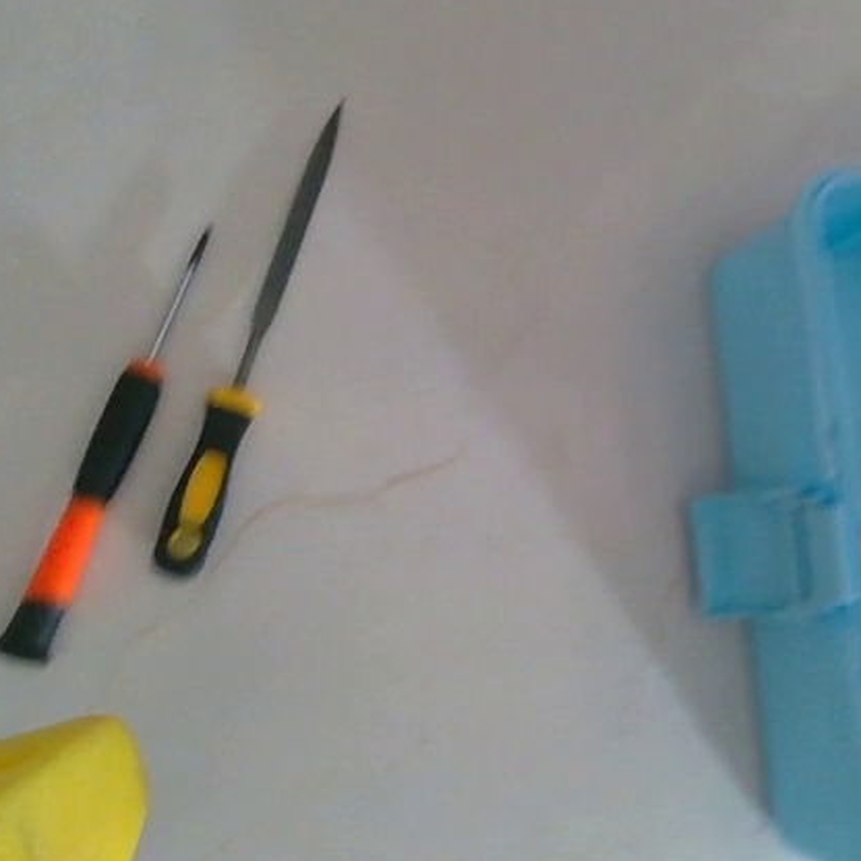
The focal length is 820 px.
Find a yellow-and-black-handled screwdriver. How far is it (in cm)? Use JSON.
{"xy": [193, 514], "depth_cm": 24.8}
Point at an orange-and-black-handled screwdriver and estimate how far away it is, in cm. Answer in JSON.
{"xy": [27, 638], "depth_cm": 22.9}
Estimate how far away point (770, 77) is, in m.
0.371
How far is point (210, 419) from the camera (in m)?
0.256
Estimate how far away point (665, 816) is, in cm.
31.2
